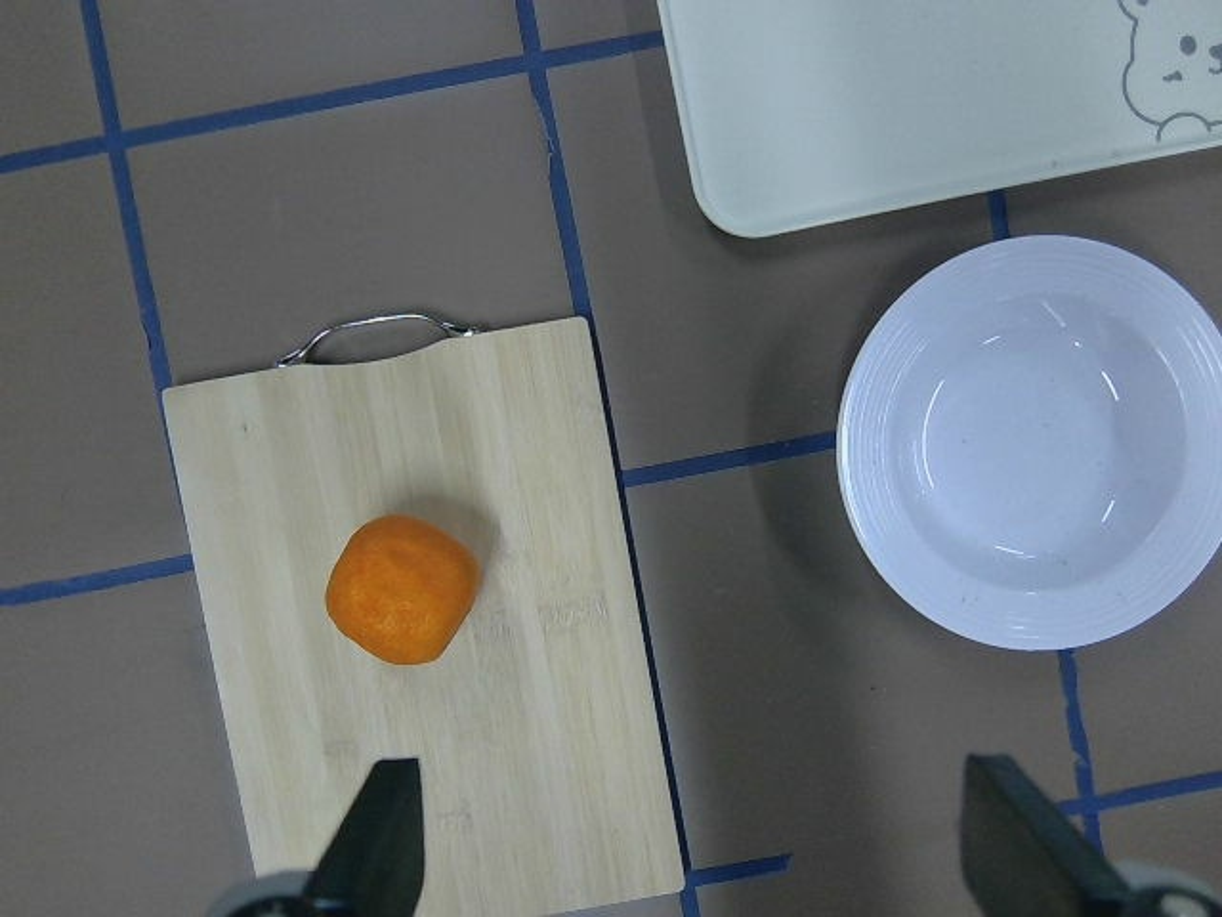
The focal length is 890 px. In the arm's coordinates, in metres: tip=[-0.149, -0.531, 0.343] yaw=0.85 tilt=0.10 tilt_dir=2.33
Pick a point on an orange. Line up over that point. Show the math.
Orange: at (403, 591)
Going straight down, the gripper lands at: (638, 556)
Error right in the picture ≈ -0.116 m
Error up in the picture ≈ -0.006 m
Picture right, in the arm's axes = (cos(yaw), sin(yaw)) = (cos(0.85), sin(0.85)) = (0.660, 0.751)
Picture up, in the arm's axes = (-sin(yaw), cos(yaw)) = (-0.751, 0.660)
Move = error right * picture right + error up * picture up = -0.116 * (0.660, 0.751) + (-0.006) * (-0.751, 0.660) = (-0.072, -0.091) m
New position = tip + move = (-0.149, -0.531) + (-0.072, -0.091) = (-0.221, -0.622) m
Distance to move = sqrt((-0.072)^2 + (-0.091)^2) = 0.116 m
Lined up before moving (within 0.02 m)? 0.116 >= 0.02, so no
